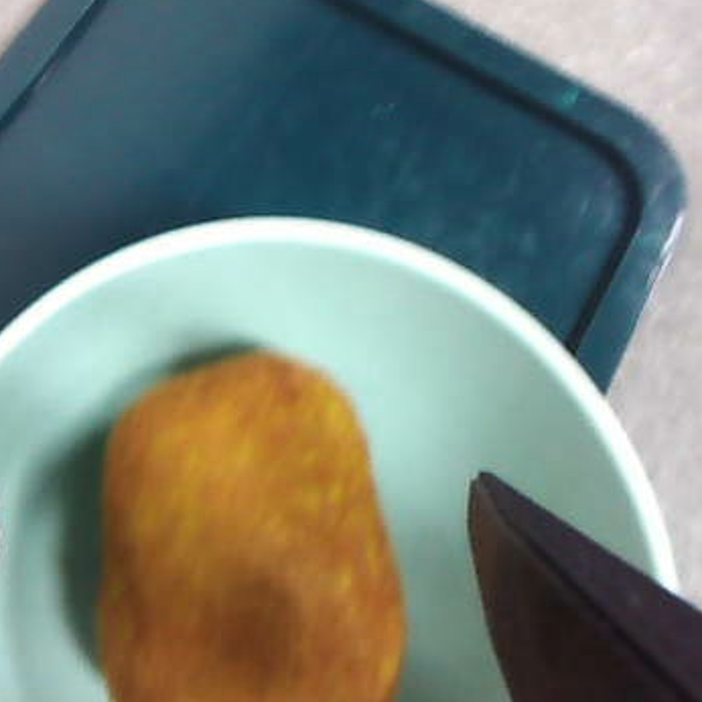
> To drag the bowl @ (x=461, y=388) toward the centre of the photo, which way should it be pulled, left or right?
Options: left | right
left
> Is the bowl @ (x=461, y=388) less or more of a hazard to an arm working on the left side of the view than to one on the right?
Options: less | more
less
